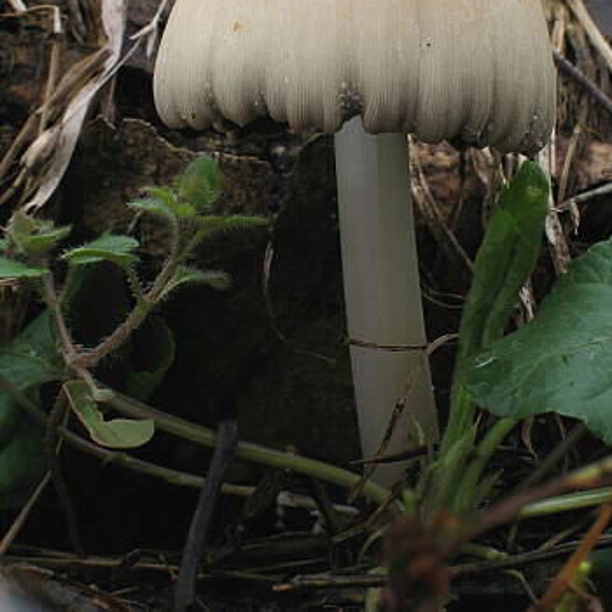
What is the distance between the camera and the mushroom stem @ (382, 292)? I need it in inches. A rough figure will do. 8in
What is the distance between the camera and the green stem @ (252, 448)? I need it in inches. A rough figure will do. 7in
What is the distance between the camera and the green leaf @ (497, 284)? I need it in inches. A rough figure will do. 8in
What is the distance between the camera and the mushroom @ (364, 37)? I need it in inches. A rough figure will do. 7in
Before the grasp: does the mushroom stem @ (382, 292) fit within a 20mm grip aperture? Yep
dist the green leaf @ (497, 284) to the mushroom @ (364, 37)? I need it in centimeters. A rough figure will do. 4cm
